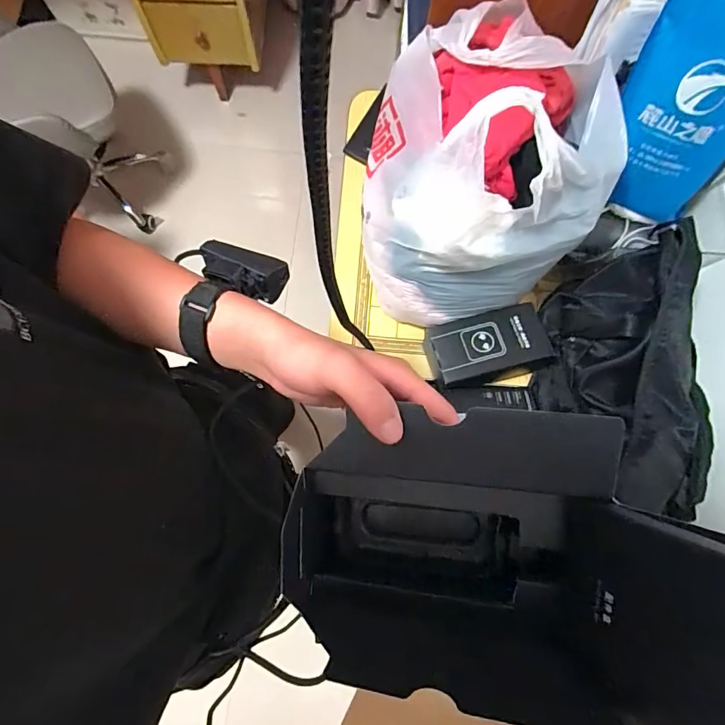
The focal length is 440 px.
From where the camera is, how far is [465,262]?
583 mm

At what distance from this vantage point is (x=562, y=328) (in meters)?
0.73

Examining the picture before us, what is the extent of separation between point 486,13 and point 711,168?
405mm

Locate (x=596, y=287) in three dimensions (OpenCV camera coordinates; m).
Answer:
(0.380, -0.122, 0.733)

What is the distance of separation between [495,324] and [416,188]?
0.26 meters

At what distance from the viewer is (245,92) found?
1.70 m

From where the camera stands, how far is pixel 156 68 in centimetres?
176.3

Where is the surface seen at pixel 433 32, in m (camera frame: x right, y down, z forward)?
(0.100, -0.472, 0.642)

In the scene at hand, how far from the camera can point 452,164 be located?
1.631 ft

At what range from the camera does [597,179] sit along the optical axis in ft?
1.78

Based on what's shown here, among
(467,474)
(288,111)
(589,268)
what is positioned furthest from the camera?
(288,111)

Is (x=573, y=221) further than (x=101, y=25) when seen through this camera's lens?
No

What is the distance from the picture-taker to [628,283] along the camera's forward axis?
702 mm

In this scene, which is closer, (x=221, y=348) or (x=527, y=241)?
(x=221, y=348)

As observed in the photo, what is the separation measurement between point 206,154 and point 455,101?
4.843 feet

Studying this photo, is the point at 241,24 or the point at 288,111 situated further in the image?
the point at 288,111

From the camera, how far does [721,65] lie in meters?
0.57

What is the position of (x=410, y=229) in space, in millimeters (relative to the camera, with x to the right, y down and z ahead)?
(63, -177, 591)

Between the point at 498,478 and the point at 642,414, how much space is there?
1.547 ft

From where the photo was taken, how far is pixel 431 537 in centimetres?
31.8

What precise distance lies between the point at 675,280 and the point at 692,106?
0.23m

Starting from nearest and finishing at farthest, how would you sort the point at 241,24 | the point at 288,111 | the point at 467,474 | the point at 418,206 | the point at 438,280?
the point at 467,474 < the point at 418,206 < the point at 438,280 < the point at 241,24 < the point at 288,111

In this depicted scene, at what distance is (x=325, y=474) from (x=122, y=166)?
1.68 meters
